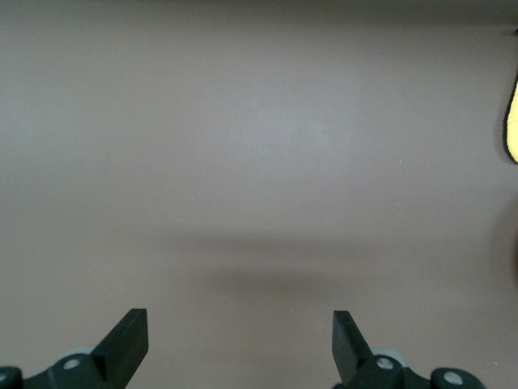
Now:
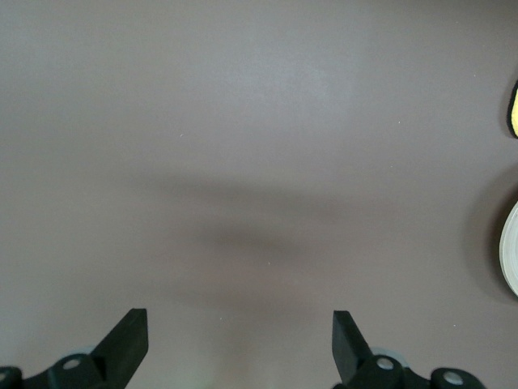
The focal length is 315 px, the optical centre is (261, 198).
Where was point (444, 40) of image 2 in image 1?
[430, 85]
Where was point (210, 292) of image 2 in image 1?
[236, 344]
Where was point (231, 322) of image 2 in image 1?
[259, 374]
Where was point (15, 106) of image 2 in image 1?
[53, 182]
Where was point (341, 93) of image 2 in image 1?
[341, 141]
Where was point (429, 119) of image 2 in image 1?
[429, 156]
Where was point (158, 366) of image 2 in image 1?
out of view
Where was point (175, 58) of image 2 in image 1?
[189, 127]
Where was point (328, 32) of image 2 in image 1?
[322, 90]
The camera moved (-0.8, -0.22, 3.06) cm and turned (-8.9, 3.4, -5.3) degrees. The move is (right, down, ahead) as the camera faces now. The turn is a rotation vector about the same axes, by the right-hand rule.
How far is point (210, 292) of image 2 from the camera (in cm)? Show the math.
Match in image 1: (236, 344)
Lens distortion: small
Corrected for the turn = (236, 344) rotated by (8.9, -3.4, 5.3) degrees = (208, 285)
Disparity in y = 285 - 292 = -7 px, too small to triangulate
Depth ≈ 59.9 cm
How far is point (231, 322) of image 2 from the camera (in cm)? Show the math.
Match in image 1: (259, 374)
Lens distortion: small
Corrected for the turn = (259, 374) rotated by (8.9, -3.4, 5.3) degrees = (228, 313)
Disparity in y = 313 - 322 = -9 px, too small to triangulate
Depth ≈ 61.3 cm
